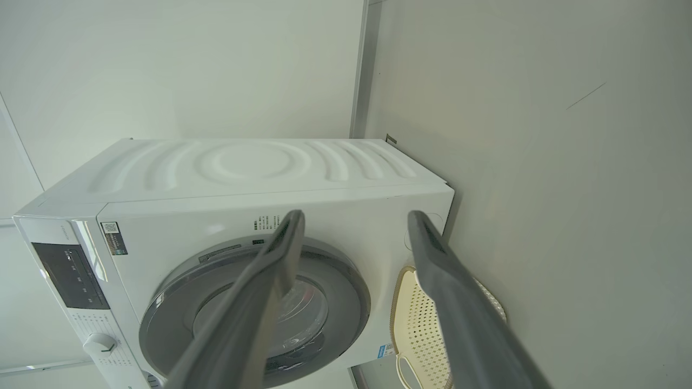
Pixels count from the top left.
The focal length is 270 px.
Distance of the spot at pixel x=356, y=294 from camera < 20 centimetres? no
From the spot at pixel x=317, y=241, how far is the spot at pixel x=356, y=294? approx. 16 centimetres
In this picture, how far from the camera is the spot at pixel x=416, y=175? approx. 59 centimetres
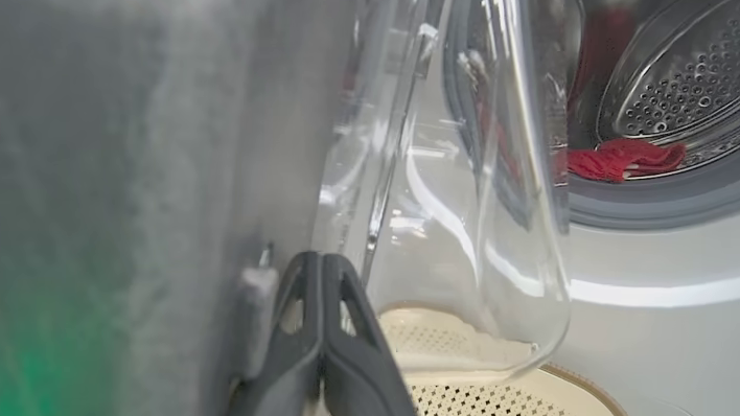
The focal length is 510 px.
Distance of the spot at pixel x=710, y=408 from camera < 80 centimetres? yes
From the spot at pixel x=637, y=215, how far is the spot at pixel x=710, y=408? approx. 22 centimetres
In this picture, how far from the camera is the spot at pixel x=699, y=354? approx. 51 centimetres
